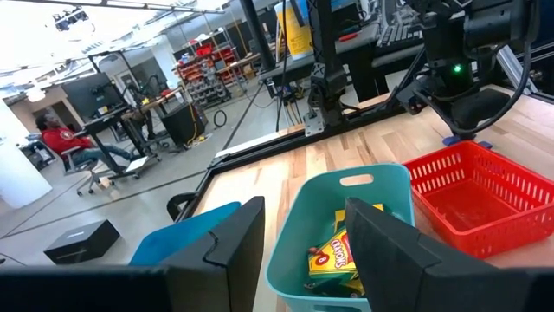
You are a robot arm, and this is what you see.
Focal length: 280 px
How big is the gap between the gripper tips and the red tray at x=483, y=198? 34.7 centimeters
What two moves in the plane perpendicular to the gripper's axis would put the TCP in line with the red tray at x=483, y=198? 24.7 centimeters right, 11.3 centimeters down
